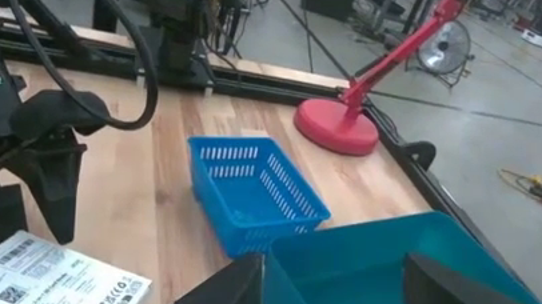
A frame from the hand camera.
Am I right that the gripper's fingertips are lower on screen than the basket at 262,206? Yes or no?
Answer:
Yes.
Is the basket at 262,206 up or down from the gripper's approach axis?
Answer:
Down.
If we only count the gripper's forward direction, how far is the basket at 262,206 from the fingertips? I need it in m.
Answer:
0.396 meters.
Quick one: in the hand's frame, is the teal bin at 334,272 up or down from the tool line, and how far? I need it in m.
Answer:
Down by 0.188 meters.
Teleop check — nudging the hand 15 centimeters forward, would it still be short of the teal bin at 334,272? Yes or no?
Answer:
Yes.
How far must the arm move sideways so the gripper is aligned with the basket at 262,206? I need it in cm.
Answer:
Left by 4.9 centimeters.
